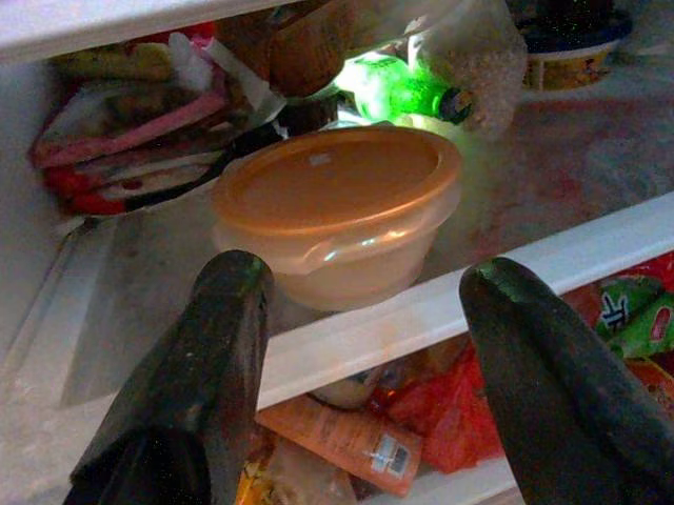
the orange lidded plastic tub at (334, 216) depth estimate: 0.19m.
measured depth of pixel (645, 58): 0.41m.
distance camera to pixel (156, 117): 0.36m.
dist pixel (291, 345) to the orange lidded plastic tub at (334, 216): 0.06m.
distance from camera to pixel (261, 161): 0.26m.
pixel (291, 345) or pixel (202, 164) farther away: Pixel (202, 164).
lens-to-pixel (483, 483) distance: 0.34m.
